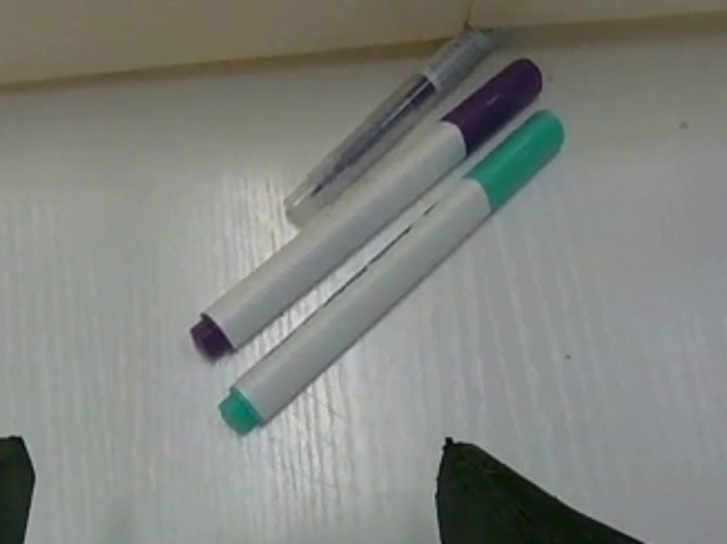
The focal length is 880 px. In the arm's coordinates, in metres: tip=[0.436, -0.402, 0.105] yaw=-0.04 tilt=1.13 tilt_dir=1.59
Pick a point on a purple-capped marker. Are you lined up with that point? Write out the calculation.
Purple-capped marker: at (393, 188)
Going straight down, the gripper lands at: (283, 508)
Offset right in the picture ~ 0.034 m
Offset up in the picture ~ 0.087 m
Picture right, in the arm's axes = (cos(yaw), sin(yaw)) = (cos(-0.04), sin(-0.04)) = (0.999, -0.040)
Picture up, in the arm's axes = (-sin(yaw), cos(yaw)) = (0.040, 0.999)
Move = offset right * picture right + offset up * picture up = 0.034 * (0.999, -0.040) + 0.087 * (0.040, 0.999) = (0.037, 0.086) m
Target = tip + move = (0.436, -0.402) + (0.037, 0.086) = (0.473, -0.316) m
Length of the move = sqrt(0.037**2 + 0.086**2) = 0.094 m
Lined up (within 0.02 m)? 0.094 >= 0.02, so no
